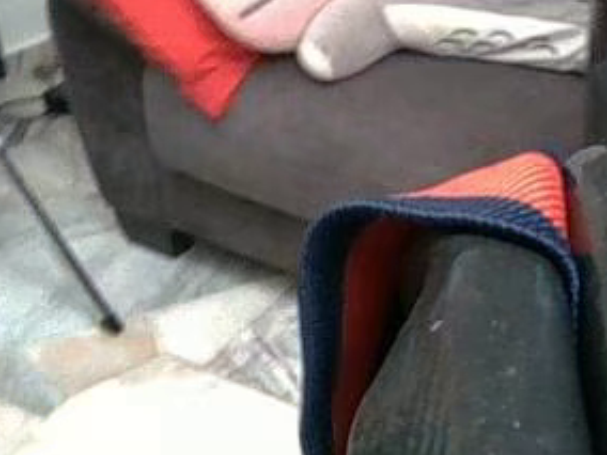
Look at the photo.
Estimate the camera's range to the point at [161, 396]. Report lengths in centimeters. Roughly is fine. 131 cm
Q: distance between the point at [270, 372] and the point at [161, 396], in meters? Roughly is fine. 0.16 m
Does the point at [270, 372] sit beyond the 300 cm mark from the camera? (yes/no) no
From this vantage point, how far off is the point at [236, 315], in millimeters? 1461 mm
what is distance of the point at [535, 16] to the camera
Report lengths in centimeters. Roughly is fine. 114 cm
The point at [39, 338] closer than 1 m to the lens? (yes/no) no
